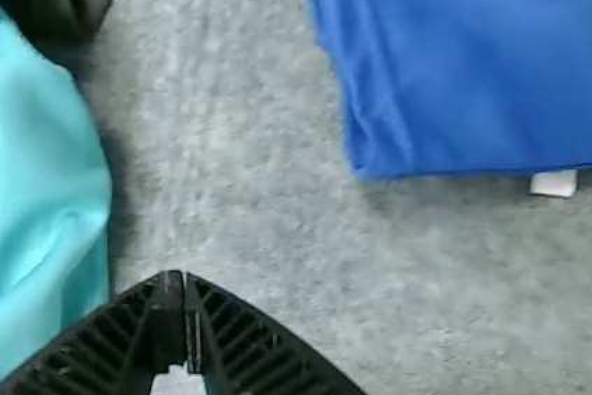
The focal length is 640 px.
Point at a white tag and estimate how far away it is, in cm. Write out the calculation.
Pixel: (554, 184)
Edge pixels: (531, 184), (575, 184)
Apparent span = 575 - 531 = 44 px
Real span: about 1.6 cm
Distance = focal length * real span / apparent span = 640 * 1.6 / 44 = 23.3 cm
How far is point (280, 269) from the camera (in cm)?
24.8
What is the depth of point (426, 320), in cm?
24.3
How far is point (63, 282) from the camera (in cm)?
22.6
